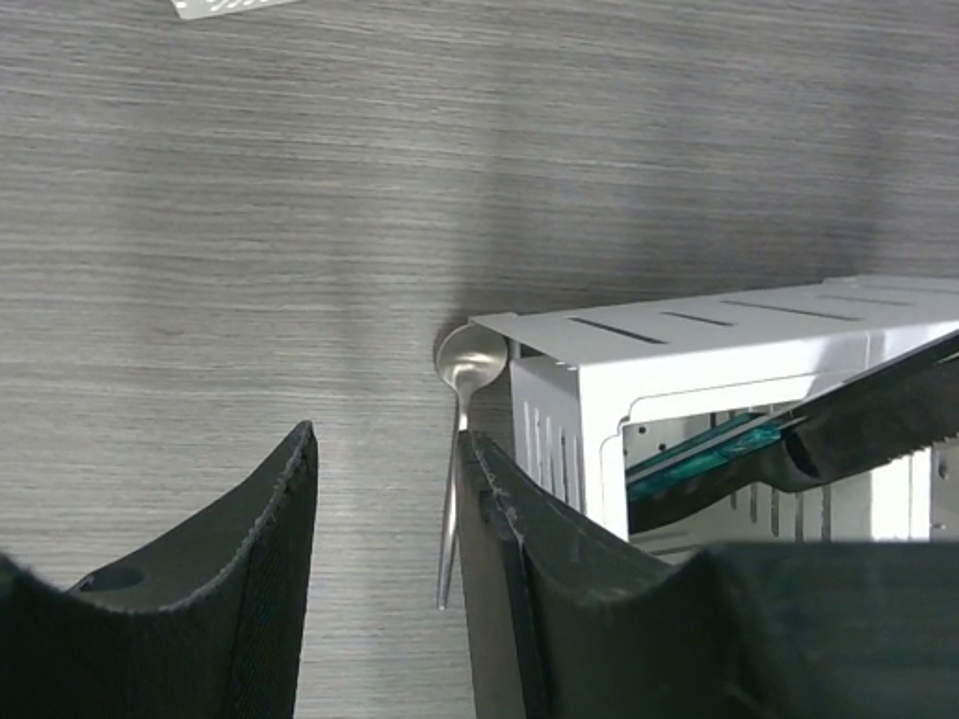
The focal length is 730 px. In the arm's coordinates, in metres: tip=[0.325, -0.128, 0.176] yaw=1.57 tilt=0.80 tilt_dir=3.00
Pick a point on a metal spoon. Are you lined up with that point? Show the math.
Metal spoon: pixel (471, 355)
Going straight down, the gripper lands at: (342, 365)
Error right in the image ≈ 0.054 m
Error up in the image ≈ 0.003 m
Image right, in the arm's axes = (cos(yaw), sin(yaw)) = (cos(1.57), sin(1.57)) = (0.001, 1.000)
Image up, in the arm's axes = (-sin(yaw), cos(yaw)) = (-1.000, 0.001)
Move = error right × image right + error up × image up = 0.054 × (0.001, 1.000) + 0.003 × (-1.000, 0.001) = (-0.003, 0.054) m
New position = tip + move = (0.325, -0.128) + (-0.003, 0.054) = (0.322, -0.074) m
Distance to move = √((-0.003)² + 0.054²) = 0.054 m
Lined up (within 0.02 m)? 0.054 ≥ 0.02, so no
